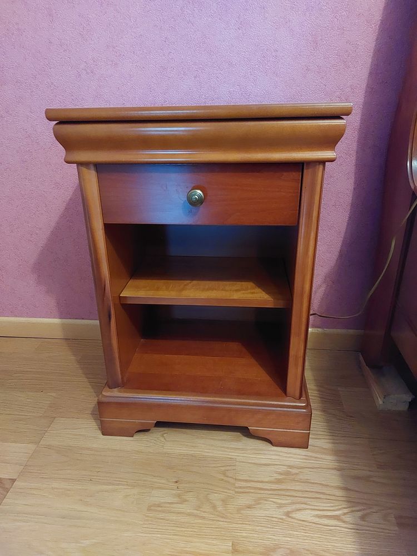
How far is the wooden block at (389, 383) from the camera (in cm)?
106.0
